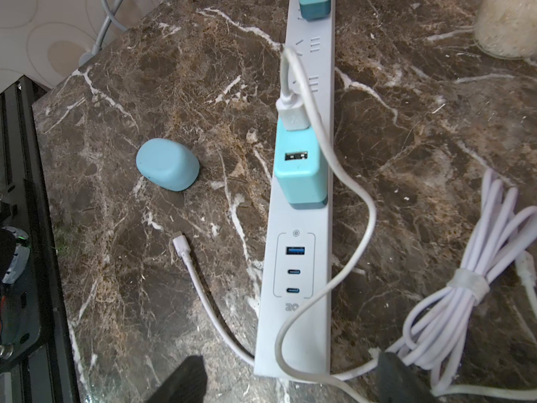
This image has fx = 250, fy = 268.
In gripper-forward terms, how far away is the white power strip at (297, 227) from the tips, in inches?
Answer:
3.5
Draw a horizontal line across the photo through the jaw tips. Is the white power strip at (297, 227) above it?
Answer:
yes
